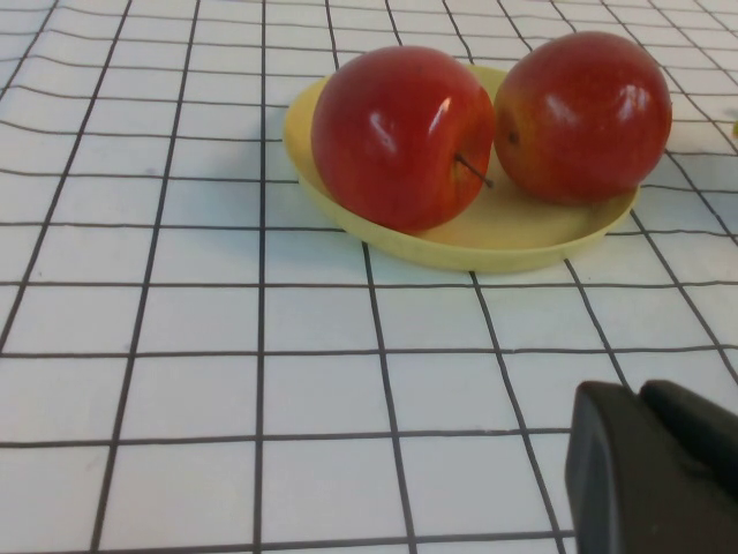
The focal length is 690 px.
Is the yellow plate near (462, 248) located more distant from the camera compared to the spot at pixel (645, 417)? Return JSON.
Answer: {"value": true}
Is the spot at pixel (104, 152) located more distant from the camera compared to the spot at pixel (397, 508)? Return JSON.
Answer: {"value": true}
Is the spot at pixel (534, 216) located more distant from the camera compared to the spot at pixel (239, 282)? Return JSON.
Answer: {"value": true}
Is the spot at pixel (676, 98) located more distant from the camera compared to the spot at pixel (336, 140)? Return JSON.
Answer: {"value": true}
